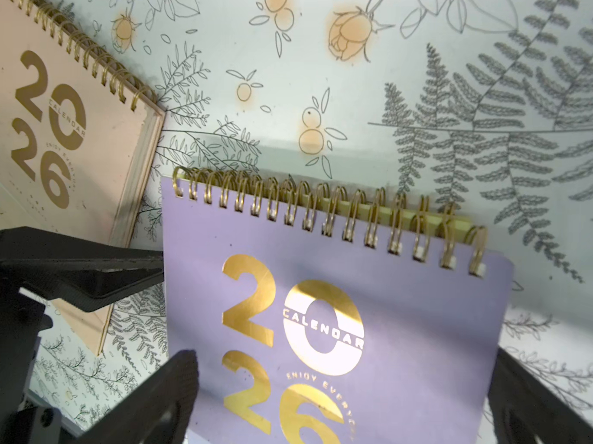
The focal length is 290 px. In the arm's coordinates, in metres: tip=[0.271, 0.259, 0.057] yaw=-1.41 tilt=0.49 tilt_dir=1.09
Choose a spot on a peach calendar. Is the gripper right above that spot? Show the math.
Peach calendar: at (60, 140)
Going straight down, the gripper lands at: (353, 337)
Gap right in the image ≈ -0.205 m
Gap up in the image ≈ 0.068 m
Image right, in the arm's axes = (cos(yaw), sin(yaw)) = (cos(-1.41), sin(-1.41)) = (0.160, -0.987)
Image up, in the arm's axes = (-sin(yaw), cos(yaw)) = (0.987, 0.160)
Move = gap right × image right + gap up × image up = -0.205 × (0.160, -0.987) + 0.068 × (0.987, 0.160) = (0.034, 0.213) m
Target = tip + move = (0.271, 0.259) + (0.034, 0.213) = (0.305, 0.472) m
Distance to move = √(0.034² + 0.213²) = 0.216 m
Lined up (within 0.02 m)? 0.216 ≥ 0.02, so no
